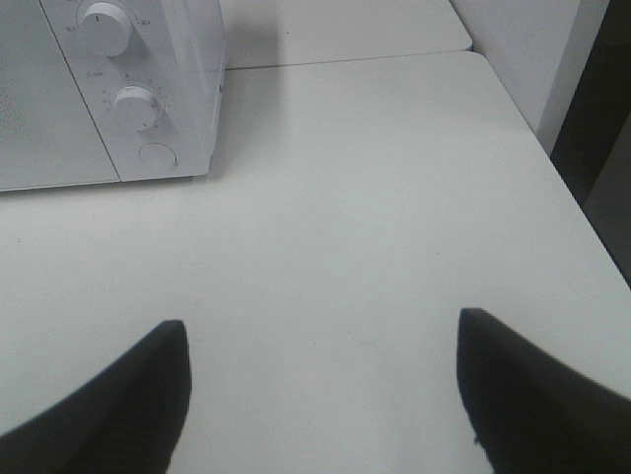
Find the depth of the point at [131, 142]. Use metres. 0.47 metres.
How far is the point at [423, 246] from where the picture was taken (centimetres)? 44 centimetres.
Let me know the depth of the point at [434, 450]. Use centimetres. 32 centimetres.
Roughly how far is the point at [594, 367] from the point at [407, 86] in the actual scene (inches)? 16 inches.
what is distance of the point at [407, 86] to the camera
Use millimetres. 634 millimetres.
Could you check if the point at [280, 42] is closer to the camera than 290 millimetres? No.
